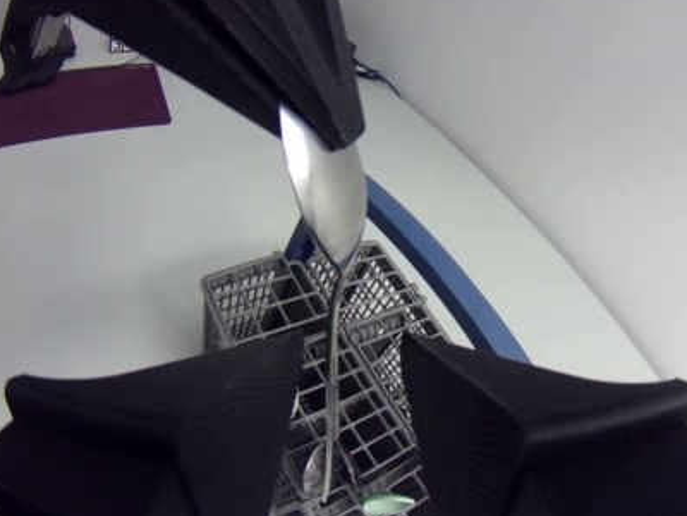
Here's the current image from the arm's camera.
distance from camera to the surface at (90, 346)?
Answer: The camera sees the surface at (90, 346) at a depth of 0.289 m.
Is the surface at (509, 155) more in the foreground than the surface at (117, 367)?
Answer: Nope
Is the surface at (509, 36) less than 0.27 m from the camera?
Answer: Nope
